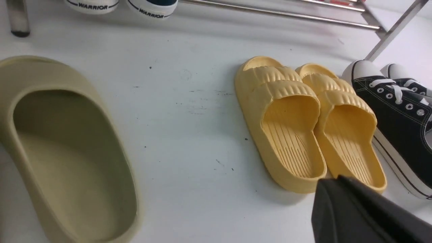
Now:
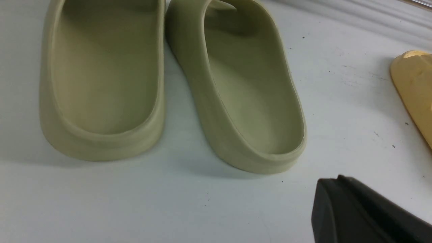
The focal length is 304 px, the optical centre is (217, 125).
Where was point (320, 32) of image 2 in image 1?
[168, 54]
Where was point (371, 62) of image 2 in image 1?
[218, 76]
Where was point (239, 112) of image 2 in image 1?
[76, 199]
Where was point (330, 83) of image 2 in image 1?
[177, 117]
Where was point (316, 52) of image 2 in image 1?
[164, 82]
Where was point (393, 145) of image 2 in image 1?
[232, 168]
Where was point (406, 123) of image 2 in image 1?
[246, 138]
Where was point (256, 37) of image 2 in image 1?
[84, 110]
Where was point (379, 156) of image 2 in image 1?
[219, 185]
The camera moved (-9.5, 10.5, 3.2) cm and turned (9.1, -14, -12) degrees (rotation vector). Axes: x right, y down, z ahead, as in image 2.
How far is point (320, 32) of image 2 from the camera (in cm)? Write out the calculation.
Match in image 1: (168, 54)
Lens distortion: small
Without the rotation = (168, 54) rotated by (-9.1, 14, 12) degrees = (253, 103)
Parallax in y = 103 - 32 = 71 px
Pixels from centre = 103 - 125 = -22 px
Depth = (focal length * move down - pixels from centre * move ahead) / parallax = (304 * 10.5 - (-22) * 3.2) / 71 = (3192 - (-70.4)) / 71 = 3262.4 / 71 = 45.9 cm
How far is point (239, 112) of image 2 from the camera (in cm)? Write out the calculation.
Match in image 1: (76, 199)
Lens distortion: small
Without the rotation = (76, 199) rotated by (-9.1, 14, 12) degrees = (138, 221)
Parallax in y = 221 - 112 = 109 px
Pixels from centre = 221 - 125 = 96 px
Depth = (focal length * move down - pixels from centre * move ahead) / parallax = (304 * 10.5 - 96 * 3.2) / 109 = (3192 - 307.2) / 109 = 2884.8 / 109 = 26.5 cm
